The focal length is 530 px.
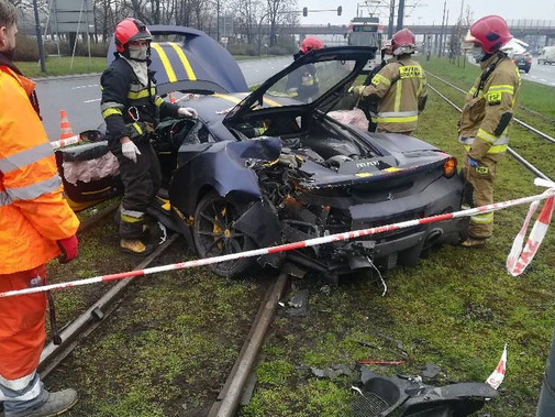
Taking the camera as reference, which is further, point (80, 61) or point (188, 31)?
point (80, 61)

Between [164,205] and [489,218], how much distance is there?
315 centimetres

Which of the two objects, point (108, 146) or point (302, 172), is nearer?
point (302, 172)

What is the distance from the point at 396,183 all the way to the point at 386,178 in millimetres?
177

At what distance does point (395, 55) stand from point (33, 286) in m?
5.03

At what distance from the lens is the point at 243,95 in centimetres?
597

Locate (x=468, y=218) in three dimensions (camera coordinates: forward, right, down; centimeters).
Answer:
(482, 175, 9)

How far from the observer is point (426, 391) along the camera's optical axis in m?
2.59

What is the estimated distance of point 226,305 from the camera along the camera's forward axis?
4035mm

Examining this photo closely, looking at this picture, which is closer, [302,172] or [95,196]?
[302,172]

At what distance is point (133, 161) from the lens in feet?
15.0

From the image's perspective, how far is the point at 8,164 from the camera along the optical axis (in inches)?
94.0

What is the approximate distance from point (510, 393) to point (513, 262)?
1235mm

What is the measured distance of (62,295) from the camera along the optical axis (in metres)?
4.16

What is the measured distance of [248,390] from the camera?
3.04 m

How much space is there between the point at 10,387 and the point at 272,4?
69.4 m

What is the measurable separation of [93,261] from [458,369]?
3.27m

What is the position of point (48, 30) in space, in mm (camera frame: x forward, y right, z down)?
(29389, -12683, -9882)

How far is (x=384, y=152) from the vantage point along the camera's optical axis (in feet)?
15.2

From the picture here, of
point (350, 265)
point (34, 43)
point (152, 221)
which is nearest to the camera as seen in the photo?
point (350, 265)

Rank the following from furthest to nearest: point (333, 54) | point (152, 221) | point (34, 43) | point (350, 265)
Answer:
point (34, 43) → point (152, 221) → point (333, 54) → point (350, 265)

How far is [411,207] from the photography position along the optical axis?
399cm

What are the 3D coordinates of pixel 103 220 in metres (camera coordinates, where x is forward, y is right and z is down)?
(5.80, -1.90, 0.13)
